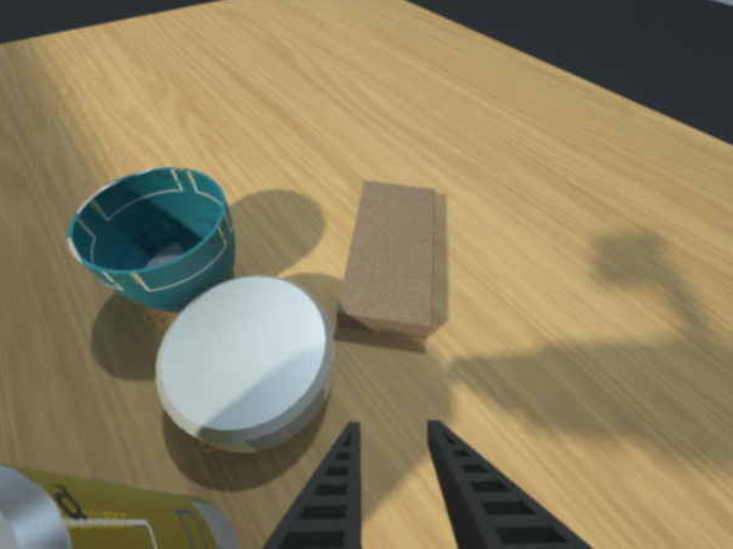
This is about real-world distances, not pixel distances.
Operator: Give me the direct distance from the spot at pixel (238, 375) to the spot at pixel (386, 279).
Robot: Approx. 9.8 cm
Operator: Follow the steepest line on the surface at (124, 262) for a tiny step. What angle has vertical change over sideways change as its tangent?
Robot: Approx. 75°
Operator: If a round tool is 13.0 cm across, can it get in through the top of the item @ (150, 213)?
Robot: No
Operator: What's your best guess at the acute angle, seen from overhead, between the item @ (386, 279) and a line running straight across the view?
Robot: Approx. 82°
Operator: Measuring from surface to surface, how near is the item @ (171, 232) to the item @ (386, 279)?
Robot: Approx. 6.7 cm
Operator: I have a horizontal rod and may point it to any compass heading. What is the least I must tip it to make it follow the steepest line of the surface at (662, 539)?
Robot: Approx. 0°
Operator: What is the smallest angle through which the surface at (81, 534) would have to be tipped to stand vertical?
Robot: Approx. 0°
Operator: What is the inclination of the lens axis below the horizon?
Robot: Approx. 56°
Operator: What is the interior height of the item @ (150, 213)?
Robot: Approx. 5.3 cm
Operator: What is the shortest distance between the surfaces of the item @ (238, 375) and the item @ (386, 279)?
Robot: Approx. 0.7 cm
